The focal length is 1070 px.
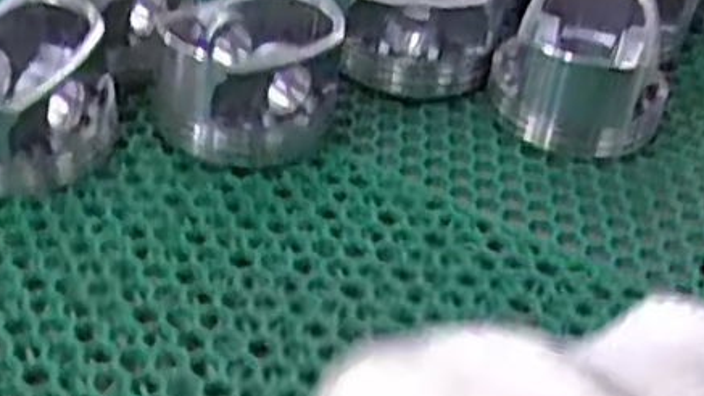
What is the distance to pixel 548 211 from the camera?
434 mm

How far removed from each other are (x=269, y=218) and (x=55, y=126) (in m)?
0.091

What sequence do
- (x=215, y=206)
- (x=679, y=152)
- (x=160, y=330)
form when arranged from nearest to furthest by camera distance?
(x=160, y=330), (x=215, y=206), (x=679, y=152)

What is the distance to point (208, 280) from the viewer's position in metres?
0.384

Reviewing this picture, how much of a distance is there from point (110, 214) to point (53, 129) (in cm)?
4.0

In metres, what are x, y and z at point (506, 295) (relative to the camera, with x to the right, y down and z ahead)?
(0.056, 0.036, 0.393)

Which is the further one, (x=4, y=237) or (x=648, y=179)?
(x=648, y=179)

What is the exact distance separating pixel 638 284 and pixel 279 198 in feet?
0.459

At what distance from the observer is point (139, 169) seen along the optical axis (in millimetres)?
431

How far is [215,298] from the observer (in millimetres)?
377

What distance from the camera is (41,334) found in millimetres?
362

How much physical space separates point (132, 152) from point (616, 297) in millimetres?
199

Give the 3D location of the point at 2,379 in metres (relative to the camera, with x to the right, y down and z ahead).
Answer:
(-0.114, 0.059, 0.345)

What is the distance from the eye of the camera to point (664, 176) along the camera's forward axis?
0.453 metres

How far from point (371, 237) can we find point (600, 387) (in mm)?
218

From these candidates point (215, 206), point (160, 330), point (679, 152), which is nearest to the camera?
point (160, 330)

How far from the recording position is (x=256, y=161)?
428 mm

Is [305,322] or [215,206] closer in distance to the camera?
[305,322]

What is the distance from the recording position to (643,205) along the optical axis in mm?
439

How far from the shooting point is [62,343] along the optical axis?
14.13 inches

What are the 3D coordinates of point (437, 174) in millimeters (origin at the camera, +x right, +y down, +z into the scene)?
(35, -10, 447)

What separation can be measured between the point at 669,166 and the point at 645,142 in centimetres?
1.4

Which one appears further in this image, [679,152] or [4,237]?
[679,152]
